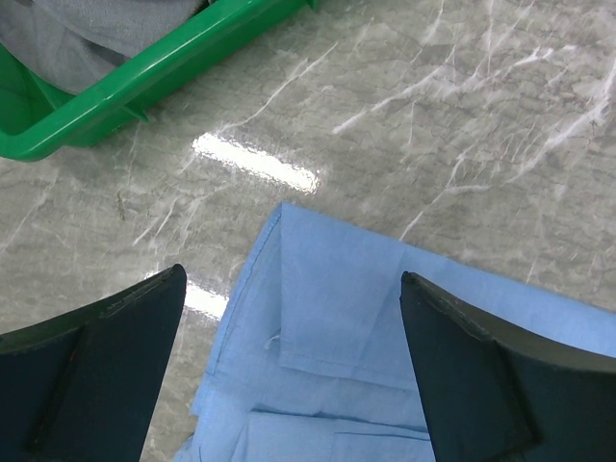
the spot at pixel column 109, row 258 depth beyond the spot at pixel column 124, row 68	7 centimeters
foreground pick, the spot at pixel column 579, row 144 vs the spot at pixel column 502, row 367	the spot at pixel column 502, row 367
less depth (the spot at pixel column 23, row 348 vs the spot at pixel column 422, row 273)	the spot at pixel column 23, row 348
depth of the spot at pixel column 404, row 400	25 centimeters
